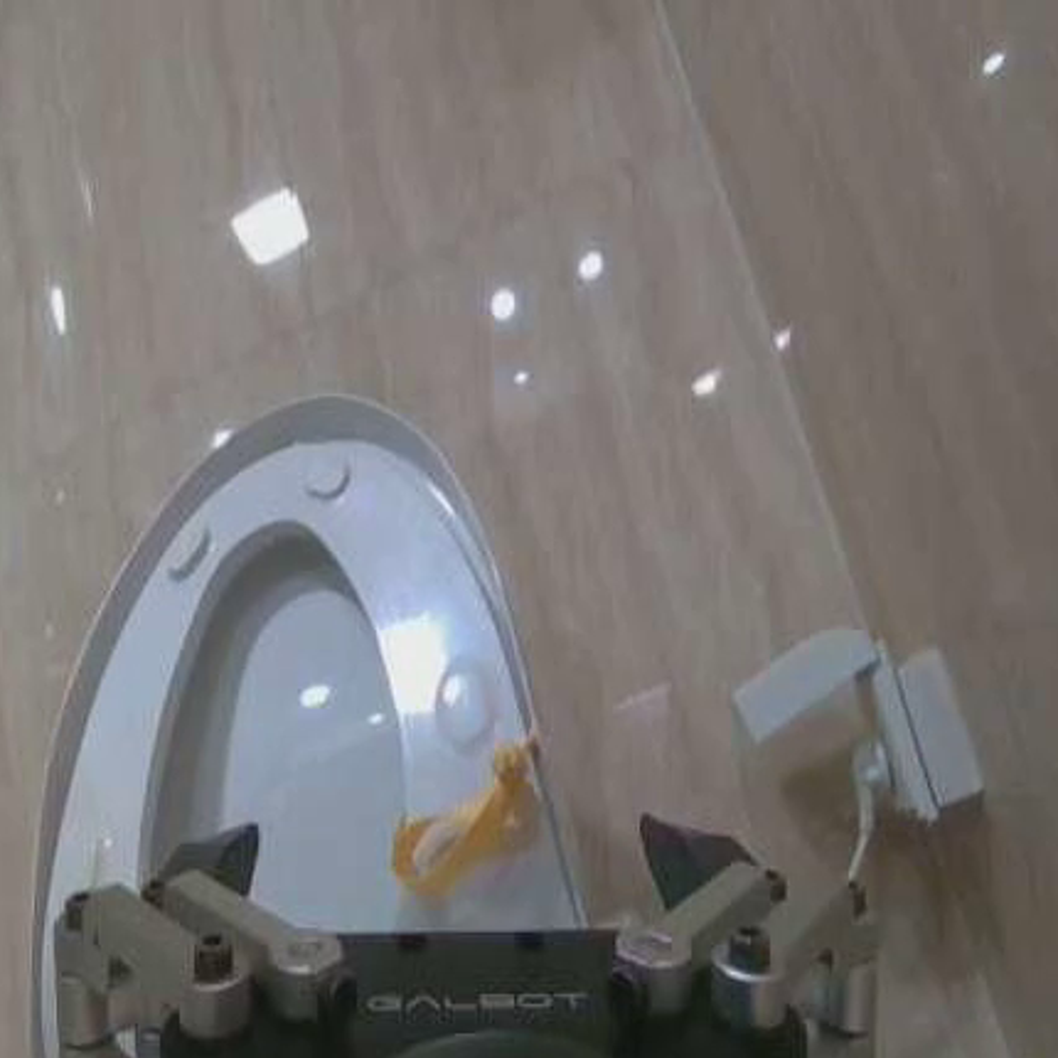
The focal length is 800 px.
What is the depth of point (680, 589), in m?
0.789
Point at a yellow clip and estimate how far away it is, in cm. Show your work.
Position in the image: (446, 847)
Opposite edges: (400, 880), (531, 779)
Apparent size = √((531 − 400)² + (880 − 779)²) = 165 px
True size ≈ 8.5 cm
Distance from the camera = focal length × true size / apparent size = 800 × 8.5 / 165 = 41.2 cm
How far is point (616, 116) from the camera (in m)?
0.889
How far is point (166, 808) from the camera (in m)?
0.578
